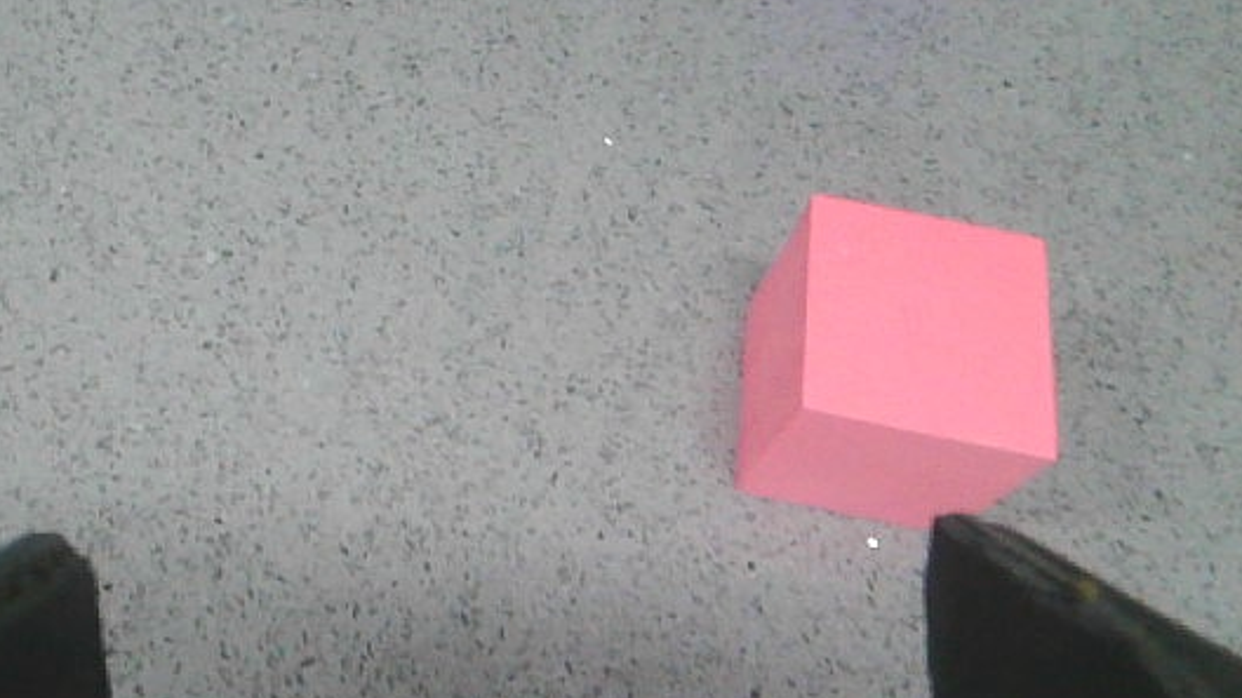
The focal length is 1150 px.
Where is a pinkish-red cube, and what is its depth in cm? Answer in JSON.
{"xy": [897, 351], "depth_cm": 27.5}
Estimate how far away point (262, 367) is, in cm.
32.2
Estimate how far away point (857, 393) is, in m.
0.269
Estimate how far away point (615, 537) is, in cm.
31.0
